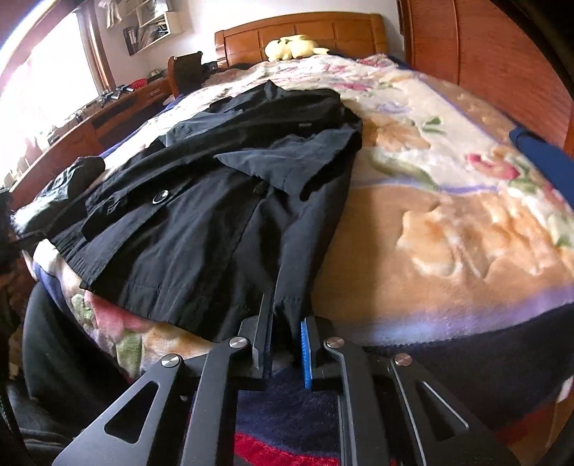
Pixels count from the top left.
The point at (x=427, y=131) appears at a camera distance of 259 mm.
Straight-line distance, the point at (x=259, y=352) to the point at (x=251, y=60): 2069 mm.
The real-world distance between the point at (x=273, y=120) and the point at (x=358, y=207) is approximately 187 mm.
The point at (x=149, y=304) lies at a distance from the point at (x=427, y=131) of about 415 mm.
